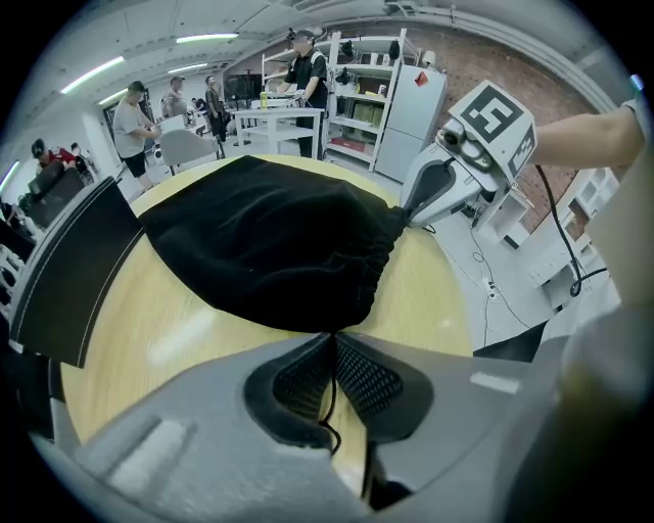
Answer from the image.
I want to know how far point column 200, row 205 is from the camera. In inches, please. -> 7.0 inches
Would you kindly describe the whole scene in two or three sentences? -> A black fabric bag is spread on a round, light wooden table, and a person's arm reaches in from the right with a white gripper bearing black-and-white square markers. The jaws of the camera's own gripper are visible at the bottom of the view. Behind the table is a bright room with several people standing, white shelves, a pale refrigerator-like cabinet and a brick wall.
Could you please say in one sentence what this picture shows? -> A wide-angle view from a gripper shows a black drawstring bag lying on a round wooden table, with another hand-held gripper at its gathered end and people in the room behind.
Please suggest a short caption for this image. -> Grippers at a black drawstring bag
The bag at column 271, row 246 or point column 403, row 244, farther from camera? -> point column 403, row 244
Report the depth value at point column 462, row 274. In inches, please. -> 43.8 inches
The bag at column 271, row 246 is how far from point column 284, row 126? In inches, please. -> 73.7 inches
